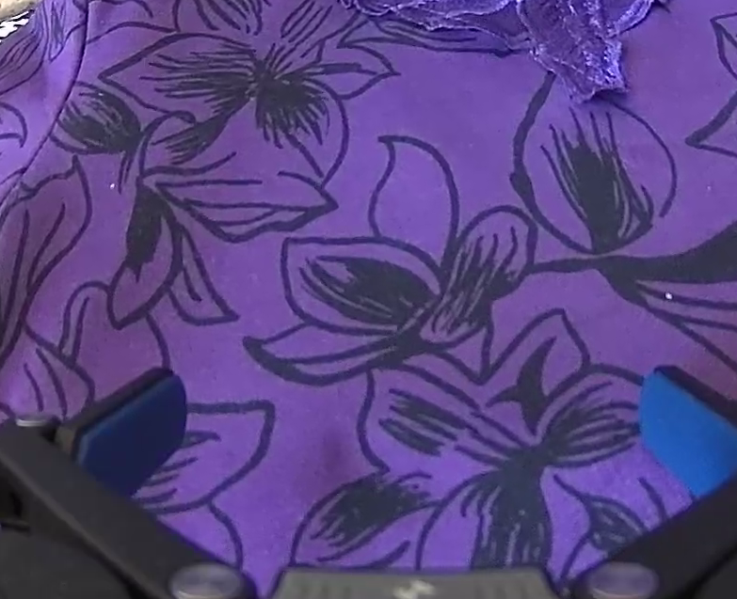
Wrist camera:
How far is the point at <681, 229> away from the point at <469, 114>?
A) 3 in
B) 6 in
A)
So how far away from us is the point at <681, 229> in this picture?
A) 7 in
B) 14 in
A)
How far is the point at <558, 550> from where the picture was taken?
A) 11 in
B) 1 in
C) 3 in
D) 6 in
D)
What's the range from the camera to the point at <390, 279>?
A) 15 in
B) 7 in
B)
What distance is the point at <110, 103> from the camera at?
A) 9 in
B) 4 in
C) 2 in
D) 1 in
A)
The point at <469, 114> is how far from the camera?
A) 5 in
B) 8 in
C) 14 in
D) 3 in
B)
